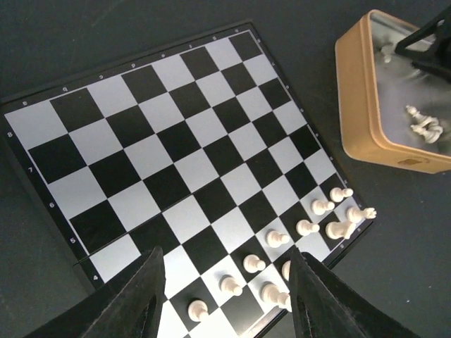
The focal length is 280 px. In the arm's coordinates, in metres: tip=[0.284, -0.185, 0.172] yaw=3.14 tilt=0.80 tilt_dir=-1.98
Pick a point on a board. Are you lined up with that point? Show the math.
Board: at (184, 149)
Spot straight below the gripper: (163, 254)
Error right in the image ≈ 0.013 m
Error up in the image ≈ 0.093 m
Image right, in the arm's axes = (cos(yaw), sin(yaw)) = (cos(3.14), sin(3.14)) = (-1.000, 0.002)
Image up, in the arm's axes = (-sin(yaw), cos(yaw)) = (-0.002, -1.000)
Move = error right × image right + error up × image up = 0.013 × (-1.000, 0.002) + 0.093 × (-0.002, -1.000) = (-0.013, -0.093) m
Target = tip + move = (0.284, -0.185) + (-0.013, -0.093) = (0.271, -0.278) m
Length of the move = √((-0.013)² + (-0.093)²) = 0.094 m
Lined up (within 0.02 m)? 0.094 ≥ 0.02, so no
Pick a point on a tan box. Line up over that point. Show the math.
Tan box: at (367, 144)
Spot straight below the gripper: (163, 254)
Error right in the image ≈ 0.222 m
Error up in the image ≈ 0.122 m
Image right, in the arm's axes = (cos(yaw), sin(yaw)) = (cos(3.14), sin(3.14)) = (-1.000, 0.002)
Image up, in the arm's axes = (-sin(yaw), cos(yaw)) = (-0.002, -1.000)
Move = error right × image right + error up × image up = 0.222 × (-1.000, 0.002) + 0.122 × (-0.002, -1.000) = (-0.222, -0.122) m
Target = tip + move = (0.284, -0.185) + (-0.222, -0.122) = (0.062, -0.307) m
Length of the move = √((-0.222)² + (-0.122)²) = 0.253 m
Lined up already (within 0.02 m)? 0.253 ≥ 0.02, so no
